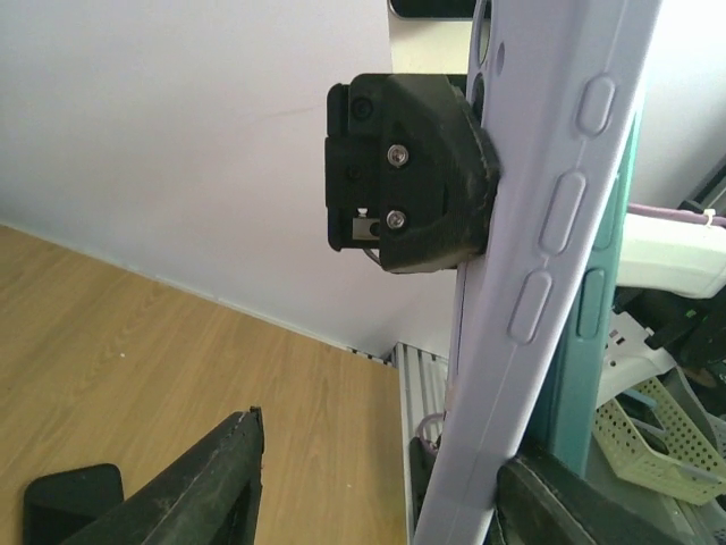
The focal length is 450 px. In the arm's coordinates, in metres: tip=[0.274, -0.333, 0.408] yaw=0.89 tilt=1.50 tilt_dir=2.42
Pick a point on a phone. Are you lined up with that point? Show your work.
Phone: pixel (61, 502)
Going straight down, the gripper lands at: (364, 436)
Error right in the picture ≈ -0.131 m
Error up in the picture ≈ 0.177 m (measured parallel to the ground, though from here the point appears below the landing spot)
Picture right, in the arm's axes = (cos(yaw), sin(yaw)) = (cos(0.89), sin(0.89)) = (0.629, 0.777)
Picture up, in the arm's axes = (-sin(yaw), cos(yaw)) = (-0.777, 0.629)
Move = error right * picture right + error up * picture up = -0.131 * (0.629, 0.777) + 0.177 * (-0.777, 0.629) = (-0.220, 0.010) m
Goal = tip + move = (0.274, -0.333) + (-0.220, 0.010) = (0.054, -0.323) m
Distance to move = sqrt((-0.220)^2 + 0.010^2) = 0.220 m
Lined up (within 0.02 m)? 0.220 >= 0.02, so no
